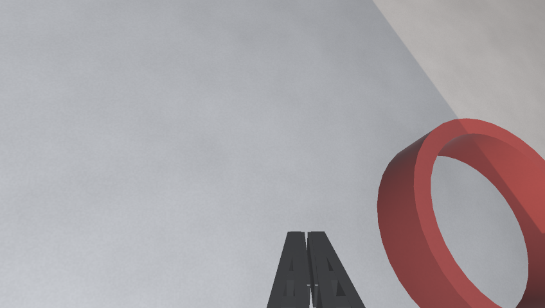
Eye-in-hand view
**Question:** how much do we translate the arm in the plane normal to the approach direction to target pixel x=223, y=177
Answer in a sentence.
**Answer:** Getting the TCP in line with pixel x=223, y=177 takes 1.2in left and 0.3in up.

**Question:** gripper pushed 2.3in where it points... still short of pixel x=223, y=177?
**Answer:** No.

**Question:** how far up or down should you move the gripper, in its own frame, to line up on pixel x=132, y=94? Answer in a sentence.
**Answer:** Viewed through the wrist-mounted camera, pixel x=132, y=94 is displaced vertically from the gripper's boresight by 1.4in up.

**Question:** What distance is the roll of tape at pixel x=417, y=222 from the robot's fingertips? Answer in a sentence.
**Answer:** The Euclidean distance from the gripper fingertips to the roll of tape is 1.8in.

**Question:** I want to know the distance between the gripper fingertips and pixel x=280, y=227. Answer in a sentence.
**Answer:** The gap from the gripper tips to pixel x=280, y=227 is around 0.9in.

**Question:** Identify whether pixel x=132, y=94 is left or right of the gripper in the image. Answer in a sentence.
**Answer:** To reach pixel x=132, y=94, the hand has to go left.

